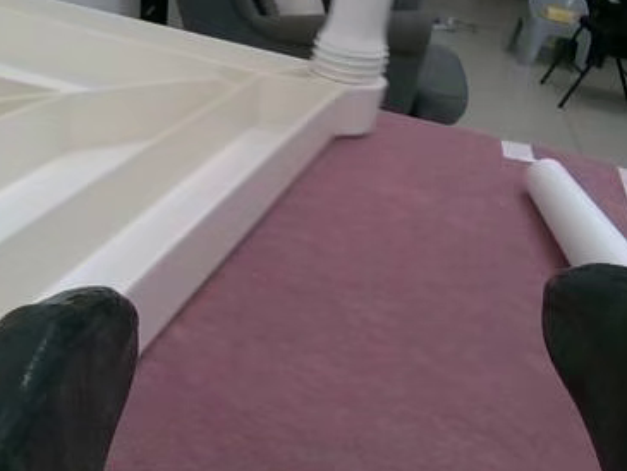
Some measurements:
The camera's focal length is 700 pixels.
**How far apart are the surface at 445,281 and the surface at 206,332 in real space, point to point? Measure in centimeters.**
13.0 centimeters.

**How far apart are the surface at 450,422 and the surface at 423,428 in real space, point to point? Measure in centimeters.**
1.2 centimeters.

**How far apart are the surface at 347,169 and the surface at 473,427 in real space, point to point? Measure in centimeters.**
24.0 centimeters.

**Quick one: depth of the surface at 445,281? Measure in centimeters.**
34.4 centimeters.

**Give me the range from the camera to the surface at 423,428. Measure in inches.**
9.8 inches.

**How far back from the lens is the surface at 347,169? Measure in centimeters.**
46.1 centimeters.

